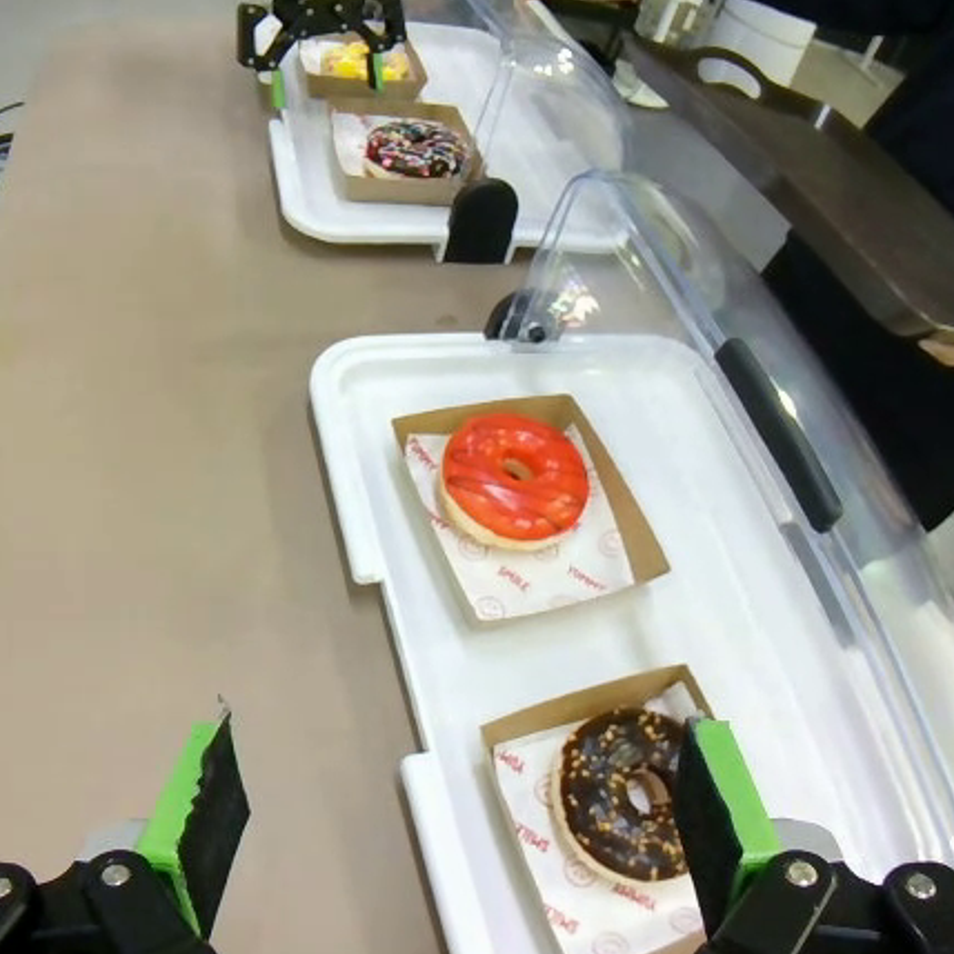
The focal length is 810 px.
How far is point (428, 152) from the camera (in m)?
0.654
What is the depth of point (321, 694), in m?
0.410
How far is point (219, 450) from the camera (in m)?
0.482
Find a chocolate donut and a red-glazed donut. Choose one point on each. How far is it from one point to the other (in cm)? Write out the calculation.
Chocolate donut: pixel (614, 752), depth ≈ 38.8 cm
Red-glazed donut: pixel (512, 470), depth ≈ 47.8 cm
Difference in the image plane ≈ 15.3 cm
Depth difference = 47.8 − 38.8 = 9.0 cm
Distance = √(difference in the image plane² + depth difference²) = √(15.3² + 9.0²) = 17.8 cm
